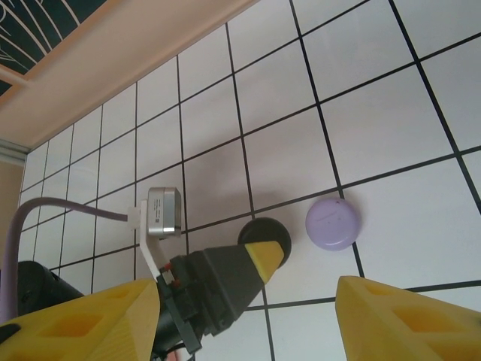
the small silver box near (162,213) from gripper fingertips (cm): 16.4
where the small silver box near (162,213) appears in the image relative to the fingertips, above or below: above
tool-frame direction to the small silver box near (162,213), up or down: down
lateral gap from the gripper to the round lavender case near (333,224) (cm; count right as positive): +8.1
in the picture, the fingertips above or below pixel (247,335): above
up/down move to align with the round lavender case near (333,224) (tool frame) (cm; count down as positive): +7.9
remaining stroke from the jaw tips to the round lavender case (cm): 15.4
